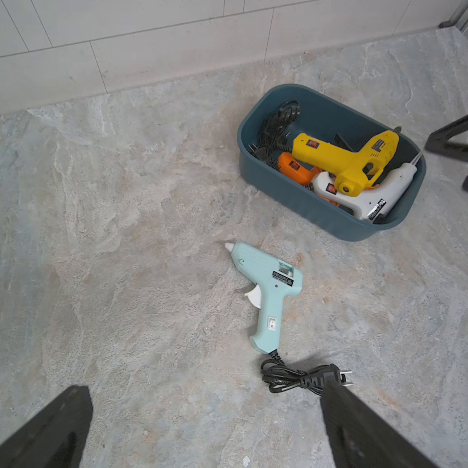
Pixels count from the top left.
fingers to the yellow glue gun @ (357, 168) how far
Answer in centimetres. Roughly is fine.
35 centimetres.
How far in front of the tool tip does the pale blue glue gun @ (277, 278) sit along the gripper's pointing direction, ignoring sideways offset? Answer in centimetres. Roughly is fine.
21 centimetres.
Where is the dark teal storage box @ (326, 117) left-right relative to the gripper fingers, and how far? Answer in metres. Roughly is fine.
Right: 0.19 metres.
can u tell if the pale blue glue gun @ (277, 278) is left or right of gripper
Right.
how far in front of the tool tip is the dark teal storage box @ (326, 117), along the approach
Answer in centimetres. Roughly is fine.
39 centimetres.
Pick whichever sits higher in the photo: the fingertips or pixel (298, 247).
Pixel (298, 247).
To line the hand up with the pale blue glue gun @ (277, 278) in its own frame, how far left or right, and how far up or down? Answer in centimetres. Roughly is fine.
Right: 9 centimetres / down: 10 centimetres.
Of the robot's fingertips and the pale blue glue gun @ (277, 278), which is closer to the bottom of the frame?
The robot's fingertips.
